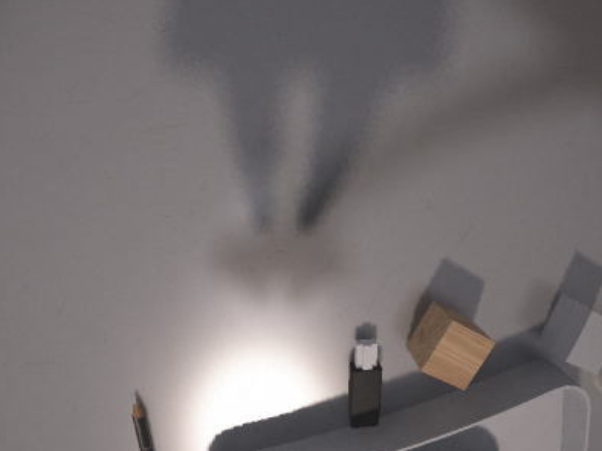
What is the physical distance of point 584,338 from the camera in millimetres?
213

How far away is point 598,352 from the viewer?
0.21m

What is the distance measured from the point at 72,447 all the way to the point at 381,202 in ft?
0.85

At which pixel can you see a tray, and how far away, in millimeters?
(506, 447), 257 millimeters

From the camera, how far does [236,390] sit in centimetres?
24.2

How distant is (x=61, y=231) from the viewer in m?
0.22

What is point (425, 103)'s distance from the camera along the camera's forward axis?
8.69 inches

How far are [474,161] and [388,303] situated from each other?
92 mm

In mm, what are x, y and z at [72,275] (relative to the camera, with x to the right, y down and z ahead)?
(-132, 27, 226)

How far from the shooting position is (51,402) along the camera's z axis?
23.9cm

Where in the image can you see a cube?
[449,346]

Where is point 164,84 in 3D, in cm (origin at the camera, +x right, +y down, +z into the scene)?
(-7.0, -7.5, 21.3)

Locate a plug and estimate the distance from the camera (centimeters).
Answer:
[364,386], 23.2 centimeters

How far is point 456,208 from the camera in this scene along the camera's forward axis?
231 mm

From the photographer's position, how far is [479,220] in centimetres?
23.2
